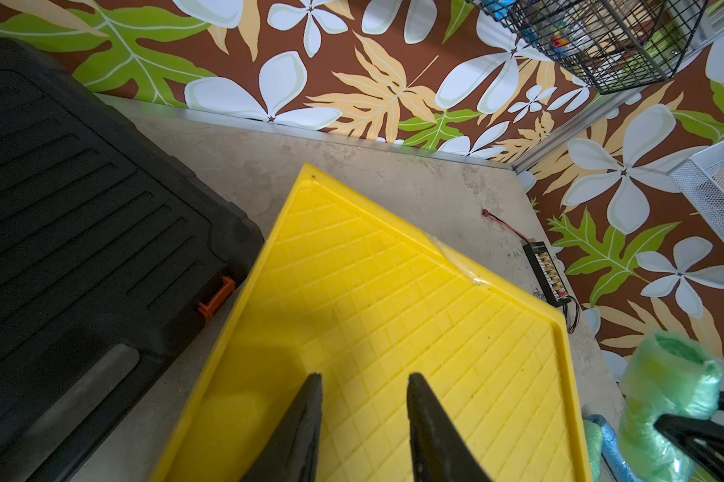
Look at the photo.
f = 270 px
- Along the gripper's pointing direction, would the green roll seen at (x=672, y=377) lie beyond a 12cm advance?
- no
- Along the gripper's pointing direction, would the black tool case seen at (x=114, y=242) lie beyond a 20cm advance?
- no
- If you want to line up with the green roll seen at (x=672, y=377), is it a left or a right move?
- right
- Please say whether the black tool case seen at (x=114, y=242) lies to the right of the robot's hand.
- no
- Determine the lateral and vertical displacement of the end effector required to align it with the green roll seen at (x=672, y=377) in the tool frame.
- right: 20.5cm, down: 7.3cm
